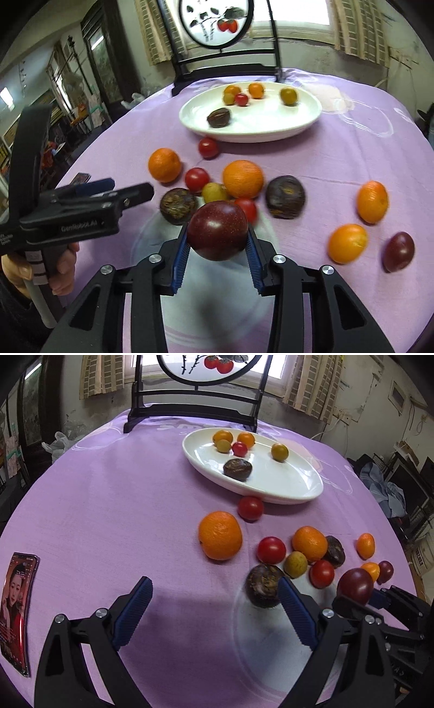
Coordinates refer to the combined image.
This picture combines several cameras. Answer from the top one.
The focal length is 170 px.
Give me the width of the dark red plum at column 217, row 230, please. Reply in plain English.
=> Maybe 1.6 in.
